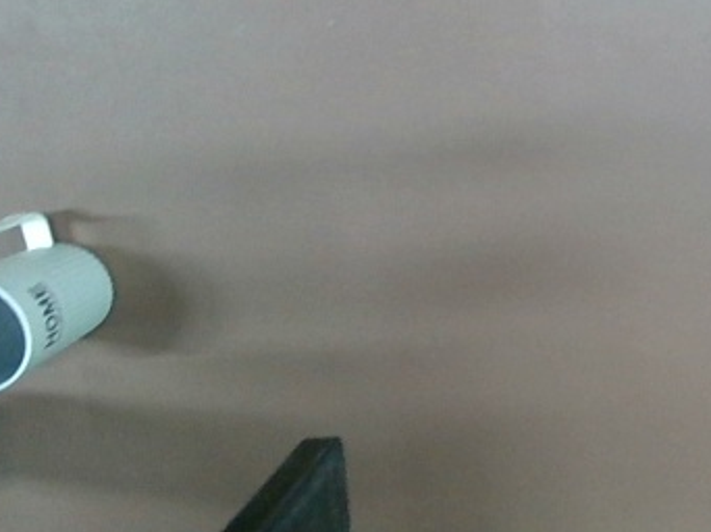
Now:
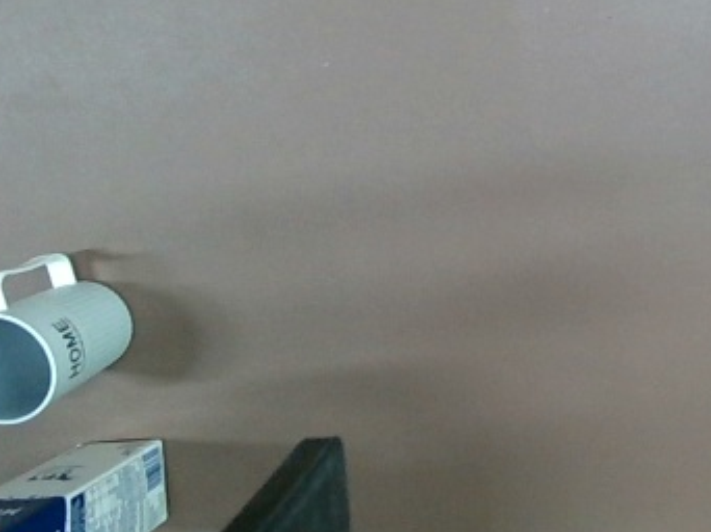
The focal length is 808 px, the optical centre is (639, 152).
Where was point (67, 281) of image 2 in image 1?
[43, 243]
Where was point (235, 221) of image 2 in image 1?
[228, 185]
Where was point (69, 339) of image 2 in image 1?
[46, 306]
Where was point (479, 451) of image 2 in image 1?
[477, 435]
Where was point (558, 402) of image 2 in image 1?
[562, 386]
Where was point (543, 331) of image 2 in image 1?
[551, 313]
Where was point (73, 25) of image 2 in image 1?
out of view
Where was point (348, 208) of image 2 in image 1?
[349, 177]
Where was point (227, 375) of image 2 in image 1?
[214, 347]
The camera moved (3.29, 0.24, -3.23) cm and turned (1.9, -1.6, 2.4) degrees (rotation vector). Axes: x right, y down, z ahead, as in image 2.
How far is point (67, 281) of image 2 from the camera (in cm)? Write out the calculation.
In image 1: (43, 243)
Lens distortion: too large to triangulate
Estimated depth ≈ 65.5 cm
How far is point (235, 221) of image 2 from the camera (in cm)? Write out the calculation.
In image 1: (228, 185)
Lens distortion: small
With the camera's turn undone = (228, 185) rotated by (-1.9, 1.6, -2.4) degrees = (257, 228)
Disparity in x = 257 - 235 = 22 px
Pixels from centre = 257 - 639 = -382 px
Depth = (focal length * move right - pixels from centre * move ahead) / disparity = (808 * 3.29 - (-382) * (-3.23)) / 22 = (2658.32 - 1233.86) / 22 = 1424.46 / 22 = 64.7 cm
